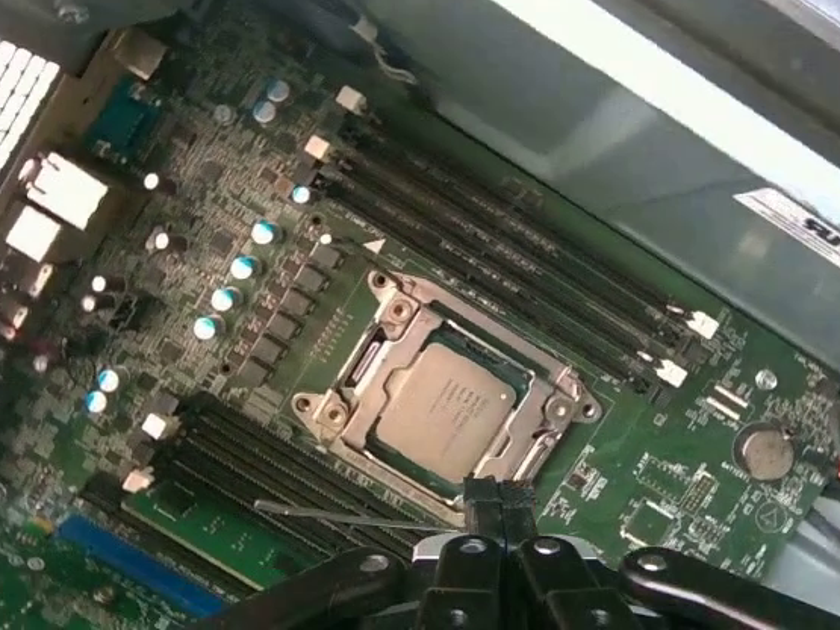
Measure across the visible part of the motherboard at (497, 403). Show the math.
True span ≈ 30.7 cm
Endpoints: (51, 296), (823, 482)
Span in pixels = √((823 − 51)² + (482 − 296)²) = 794 px
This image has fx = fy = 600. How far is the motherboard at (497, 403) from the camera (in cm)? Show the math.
Distance = focal length × true span / span in pixels = 600 × 30.7 / 794 = 23.2 cm
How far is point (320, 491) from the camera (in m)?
0.230
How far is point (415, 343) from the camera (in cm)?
22.2
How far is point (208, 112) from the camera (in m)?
0.225
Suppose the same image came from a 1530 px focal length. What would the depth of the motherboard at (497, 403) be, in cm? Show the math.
Distance = focal length × true span / span in pixels = 1530 × 30.7 / 794 = 59.2 cm
